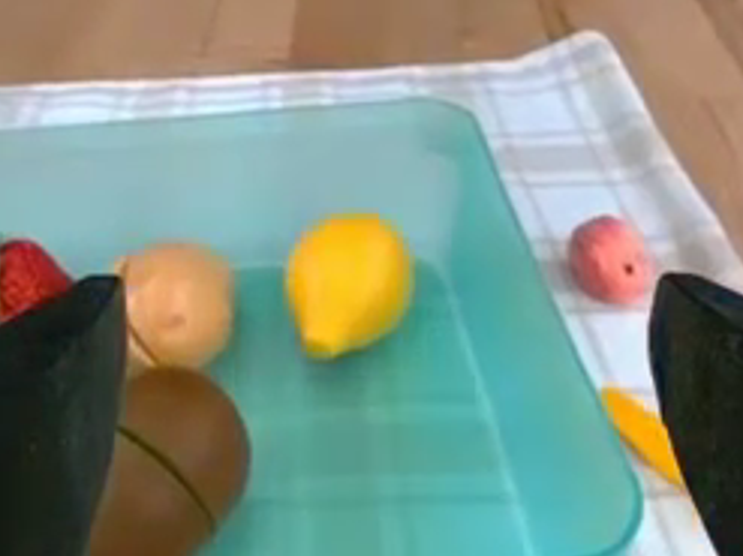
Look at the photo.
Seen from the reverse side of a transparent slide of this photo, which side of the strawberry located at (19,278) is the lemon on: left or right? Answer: left
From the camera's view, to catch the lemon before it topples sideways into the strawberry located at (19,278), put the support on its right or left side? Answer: left
